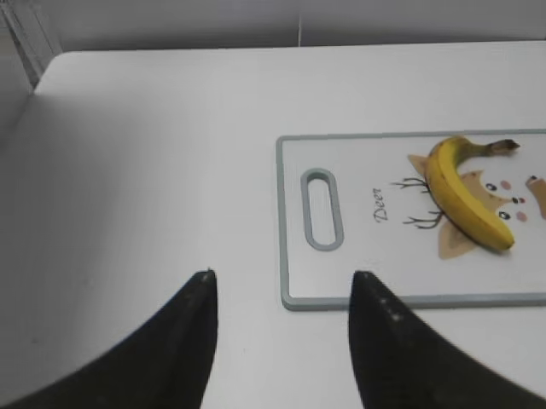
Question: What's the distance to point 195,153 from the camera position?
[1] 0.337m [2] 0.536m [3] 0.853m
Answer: 2

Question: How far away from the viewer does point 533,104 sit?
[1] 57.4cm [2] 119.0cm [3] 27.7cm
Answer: 1

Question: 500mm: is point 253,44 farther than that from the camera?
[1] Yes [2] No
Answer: 1

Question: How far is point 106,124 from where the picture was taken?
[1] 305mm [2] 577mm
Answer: 2

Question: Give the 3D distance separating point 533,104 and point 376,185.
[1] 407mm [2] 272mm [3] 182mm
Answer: 2

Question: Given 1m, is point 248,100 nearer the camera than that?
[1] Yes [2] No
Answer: 1

